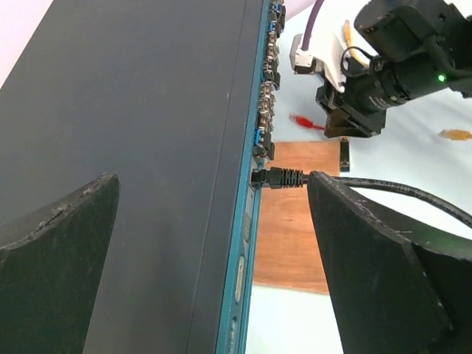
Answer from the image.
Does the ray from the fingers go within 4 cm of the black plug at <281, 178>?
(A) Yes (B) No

B

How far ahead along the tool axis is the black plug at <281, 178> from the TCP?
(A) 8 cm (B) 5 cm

B

